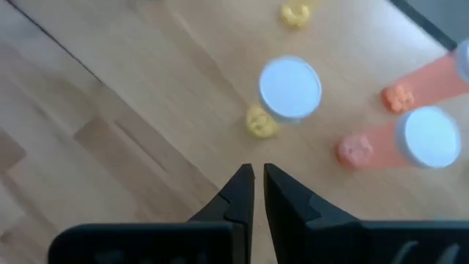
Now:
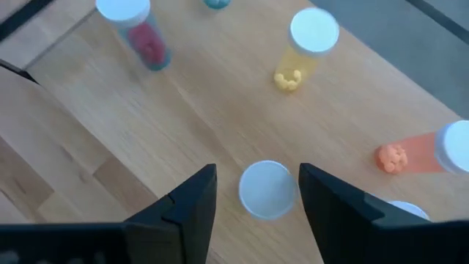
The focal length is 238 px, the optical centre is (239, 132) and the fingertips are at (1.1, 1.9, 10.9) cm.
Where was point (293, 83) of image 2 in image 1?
[300, 17]
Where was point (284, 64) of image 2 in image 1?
out of view
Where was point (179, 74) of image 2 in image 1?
[180, 5]
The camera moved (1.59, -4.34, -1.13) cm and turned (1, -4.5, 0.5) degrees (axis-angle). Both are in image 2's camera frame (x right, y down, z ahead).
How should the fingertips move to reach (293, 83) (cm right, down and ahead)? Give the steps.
In image 1: (300, 17)
Lens distortion: small
Without the rotation = (300, 17) rotated by (-1, 4.5, -0.5) degrees = (319, 19)
Disparity in y = 19 - 83 = -64 px
Pixels from centre = 19 - 132 = -113 px
Depth = (focal length · move down - pixels from centre · move ahead) / disparity = (238 · (-4.34) - (-113) · (-1.13)) / (-64) = (-1032.92 - 127.69) / (-64) = -1160.61 / (-64) = 18.1 cm
Right of the camera = (x - centre x) · depth / focal length = (293 - 239) · 18.1 / 238 = 4.1 cm
Down from the camera = (y - centre y) · depth / focal length = (83 - 132) · 18.1 / 238 = -3.7 cm
From the fingertips = (right, down, depth) - fingertips = (4.1, -3.7, 18.1) - (1.1, 1.9, 10.9) = (3.0, -5.6, 7.2) cm
If I closed now, would that point be between the fingertips? no
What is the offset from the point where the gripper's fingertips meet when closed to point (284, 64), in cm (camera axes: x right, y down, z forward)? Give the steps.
In image 1: out of view, so can't triangulate
Estimated depth ≈ 16.5 cm
Right of the camera = (x - centre x) · depth / focal length = (284 - 239) · 16.5 / 238 = 3.1 cm
Down from the camera = (y - centre y) · depth / focal length = (64 - 132) · 16.5 / 238 = -4.7 cm
From the fingertips = (right, down, depth) - fingertips = (3.1, -4.7, 16.5) - (1.1, 1.9, 10.9) = (2.0, -6.6, 5.6) cm
If I closed now, would that point be between the fingertips? no
